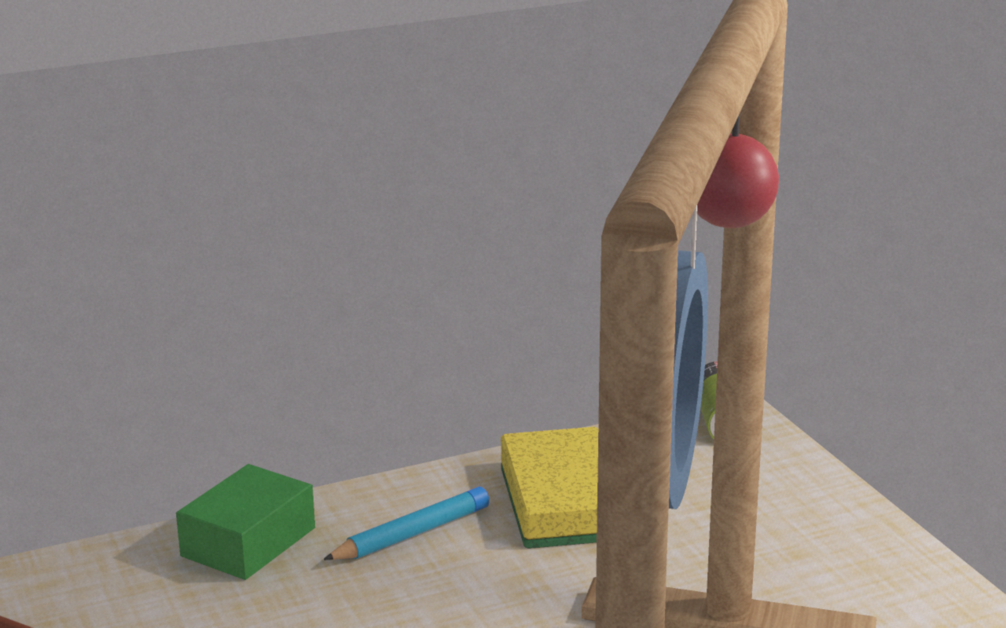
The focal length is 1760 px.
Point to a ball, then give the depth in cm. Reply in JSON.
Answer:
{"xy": [739, 184], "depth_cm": 77.5}

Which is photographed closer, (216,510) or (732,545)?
(732,545)

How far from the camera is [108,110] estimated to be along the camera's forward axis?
4.823m

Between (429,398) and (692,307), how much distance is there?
2533mm

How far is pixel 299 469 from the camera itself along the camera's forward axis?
3030 mm

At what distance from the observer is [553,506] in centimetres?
104.9

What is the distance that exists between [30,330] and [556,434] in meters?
2.612

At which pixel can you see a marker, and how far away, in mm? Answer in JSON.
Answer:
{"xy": [411, 524], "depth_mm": 1060}

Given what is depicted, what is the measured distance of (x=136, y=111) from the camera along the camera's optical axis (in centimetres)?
480.8

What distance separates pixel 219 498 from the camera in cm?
105.0

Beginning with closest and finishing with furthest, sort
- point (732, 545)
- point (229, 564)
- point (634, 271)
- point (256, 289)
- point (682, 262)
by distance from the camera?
point (634, 271)
point (682, 262)
point (732, 545)
point (229, 564)
point (256, 289)

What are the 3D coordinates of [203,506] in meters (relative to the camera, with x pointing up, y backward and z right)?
(-0.114, -1.041, -0.177)

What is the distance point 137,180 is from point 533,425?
5.222ft

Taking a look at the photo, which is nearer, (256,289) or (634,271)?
(634,271)

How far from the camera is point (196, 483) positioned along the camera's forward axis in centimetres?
298.9

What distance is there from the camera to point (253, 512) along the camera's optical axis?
103.5cm

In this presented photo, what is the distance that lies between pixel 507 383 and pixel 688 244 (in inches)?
30.82

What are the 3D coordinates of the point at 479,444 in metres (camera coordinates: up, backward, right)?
(-0.231, -3.104, -0.042)

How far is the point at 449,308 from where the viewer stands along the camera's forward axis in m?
3.624
